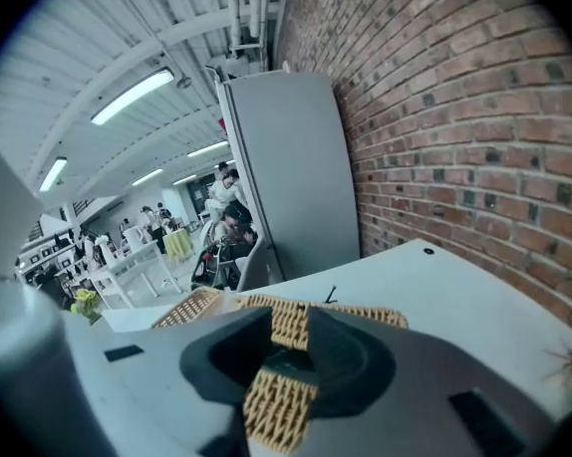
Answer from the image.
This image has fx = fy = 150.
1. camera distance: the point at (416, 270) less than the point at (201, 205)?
Yes.
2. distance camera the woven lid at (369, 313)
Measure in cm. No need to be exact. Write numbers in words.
Thirteen centimetres.
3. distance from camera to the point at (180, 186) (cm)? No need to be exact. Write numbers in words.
Three hundred eighty-two centimetres.
